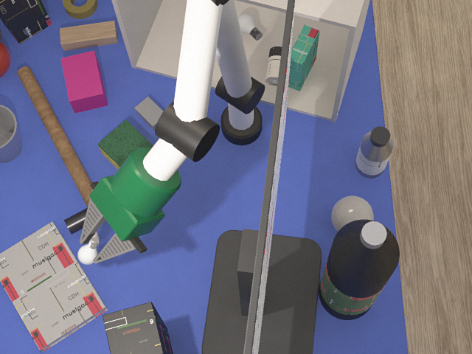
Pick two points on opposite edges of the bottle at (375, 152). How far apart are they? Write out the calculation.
True size ~ 4.7 cm
Opposite edges: (360, 147), (389, 157)
Apparent size = sqrt((389 - 360)**2 + (157 - 147)**2) = 31 px
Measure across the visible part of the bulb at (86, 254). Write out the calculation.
True size ~ 3.1 cm
Opposite edges: (80, 261), (97, 245)
Apparent size = sqrt((97 - 80)**2 + (261 - 245)**2) = 23 px
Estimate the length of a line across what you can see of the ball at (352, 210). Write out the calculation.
True size ~ 6.3 cm
Opposite edges: (331, 217), (370, 205)
Apparent size = sqrt((370 - 331)**2 + (217 - 205)**2) = 41 px
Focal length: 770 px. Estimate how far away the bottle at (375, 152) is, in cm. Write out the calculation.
Depth = focal length * true size / apparent size = 770 * 4.7 / 31 = 116.7 cm
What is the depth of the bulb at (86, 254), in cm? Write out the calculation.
Depth = focal length * true size / apparent size = 770 * 3.1 / 23 = 103.8 cm
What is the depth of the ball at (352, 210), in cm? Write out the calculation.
Depth = focal length * true size / apparent size = 770 * 6.3 / 41 = 118.3 cm
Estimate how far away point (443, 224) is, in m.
2.148
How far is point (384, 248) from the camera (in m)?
0.949
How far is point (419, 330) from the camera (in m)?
2.040
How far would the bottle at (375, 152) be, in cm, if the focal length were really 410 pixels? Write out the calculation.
Depth = focal length * true size / apparent size = 410 * 4.7 / 31 = 62.2 cm
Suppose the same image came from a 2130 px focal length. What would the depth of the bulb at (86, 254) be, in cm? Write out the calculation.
Depth = focal length * true size / apparent size = 2130 * 3.1 / 23 = 287.1 cm
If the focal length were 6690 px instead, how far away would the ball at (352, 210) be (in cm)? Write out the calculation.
Depth = focal length * true size / apparent size = 6690 * 6.3 / 41 = 1028.0 cm
